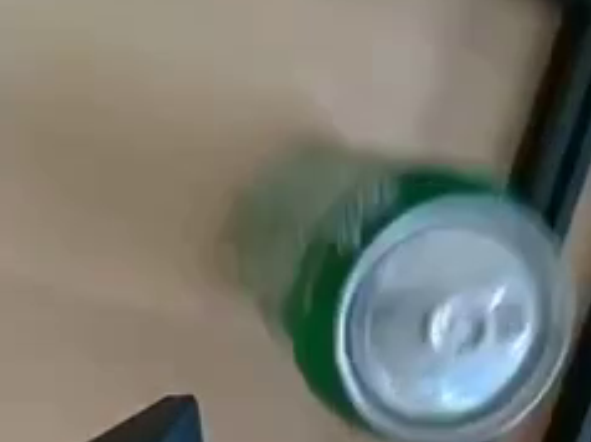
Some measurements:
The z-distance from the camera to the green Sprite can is 17.0 cm.
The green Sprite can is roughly 5.9 cm across.
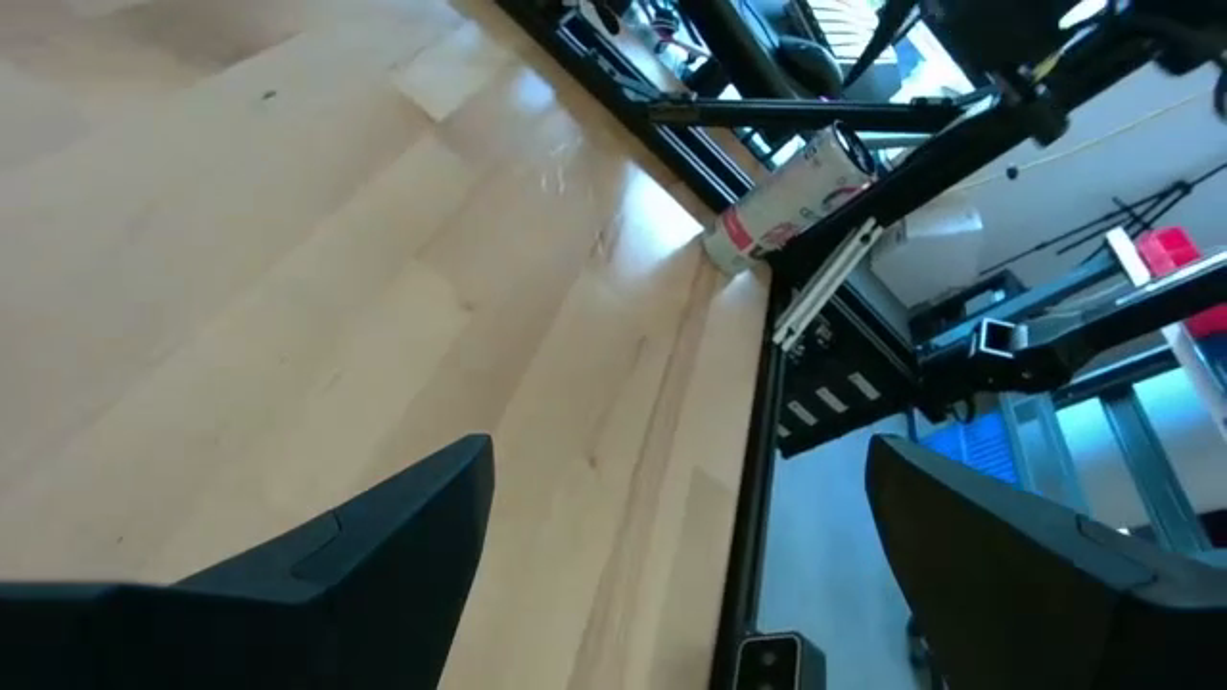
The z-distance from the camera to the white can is 50.2 cm.
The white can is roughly 5.5 cm across.
